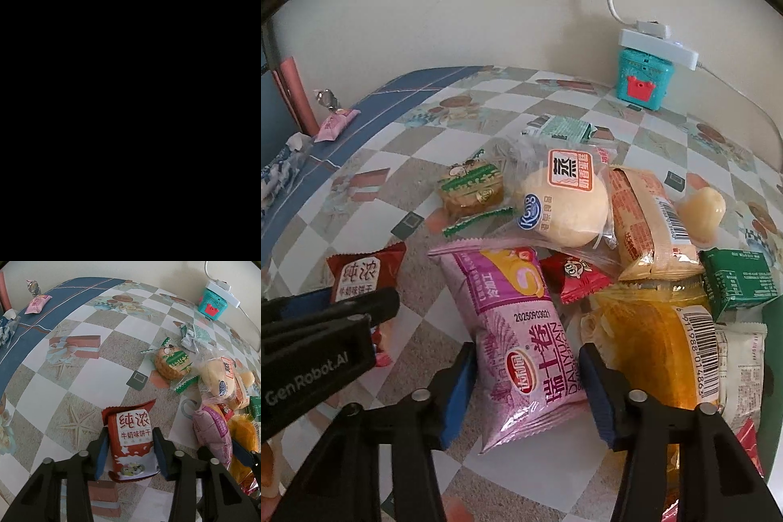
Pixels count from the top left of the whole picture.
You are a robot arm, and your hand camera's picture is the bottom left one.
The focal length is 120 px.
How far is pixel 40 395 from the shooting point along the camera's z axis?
5.08 inches

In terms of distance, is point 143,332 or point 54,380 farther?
point 143,332

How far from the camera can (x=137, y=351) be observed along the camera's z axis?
17.4 centimetres

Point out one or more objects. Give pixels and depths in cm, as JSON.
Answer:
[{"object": "red biscuit packet", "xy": [133, 440], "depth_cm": 10.1}]

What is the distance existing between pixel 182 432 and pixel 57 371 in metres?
0.181

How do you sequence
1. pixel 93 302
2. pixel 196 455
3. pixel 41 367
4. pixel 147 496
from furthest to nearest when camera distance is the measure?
pixel 93 302 → pixel 41 367 → pixel 196 455 → pixel 147 496

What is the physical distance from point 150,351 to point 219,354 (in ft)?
0.346

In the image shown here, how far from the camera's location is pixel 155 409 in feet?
0.467

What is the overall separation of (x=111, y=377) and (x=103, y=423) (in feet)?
0.196

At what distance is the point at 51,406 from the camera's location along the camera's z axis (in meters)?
0.127

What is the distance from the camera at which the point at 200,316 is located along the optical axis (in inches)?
10.63

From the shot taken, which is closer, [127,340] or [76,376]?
[76,376]

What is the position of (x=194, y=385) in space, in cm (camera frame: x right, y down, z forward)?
(9.3, -1.0, 16.4)

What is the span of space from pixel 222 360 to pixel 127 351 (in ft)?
0.454

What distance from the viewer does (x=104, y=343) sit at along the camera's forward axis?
0.569 feet

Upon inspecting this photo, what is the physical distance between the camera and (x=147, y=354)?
6.84 inches

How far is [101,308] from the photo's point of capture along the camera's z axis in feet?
0.704

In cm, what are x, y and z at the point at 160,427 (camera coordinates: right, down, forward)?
(3.5, 4.1, 13.5)
